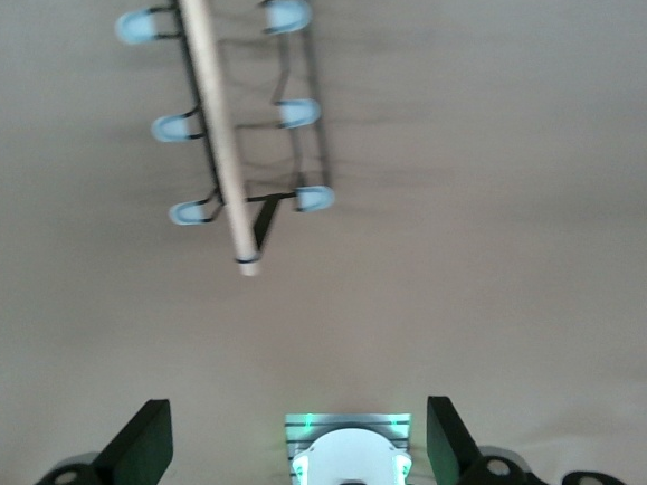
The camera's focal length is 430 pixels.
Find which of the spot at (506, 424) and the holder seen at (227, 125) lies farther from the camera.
The spot at (506, 424).
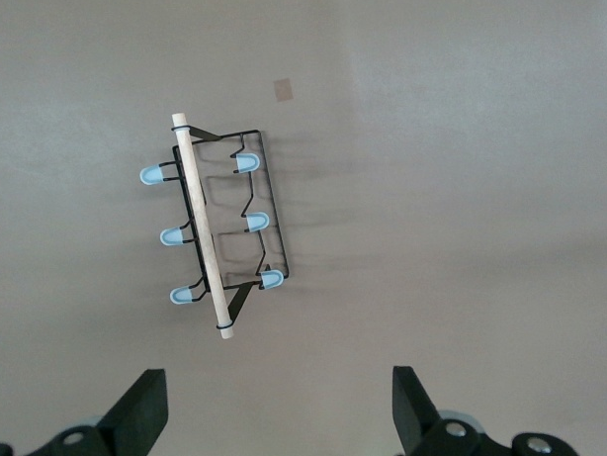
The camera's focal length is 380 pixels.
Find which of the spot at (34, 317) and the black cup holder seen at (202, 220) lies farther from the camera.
The spot at (34, 317).
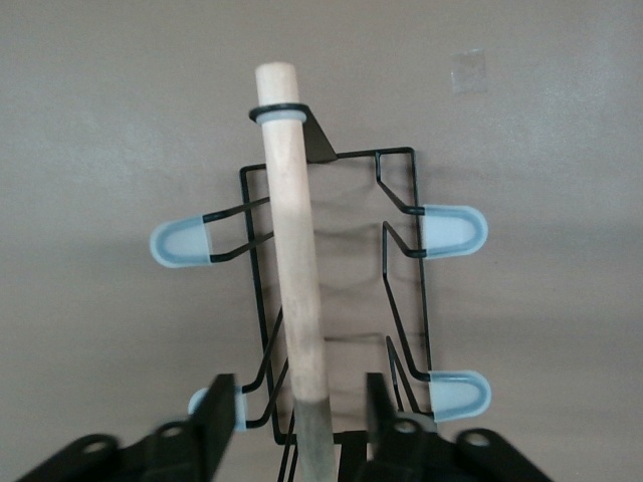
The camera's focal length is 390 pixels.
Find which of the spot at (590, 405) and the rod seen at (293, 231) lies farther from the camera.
The spot at (590, 405).
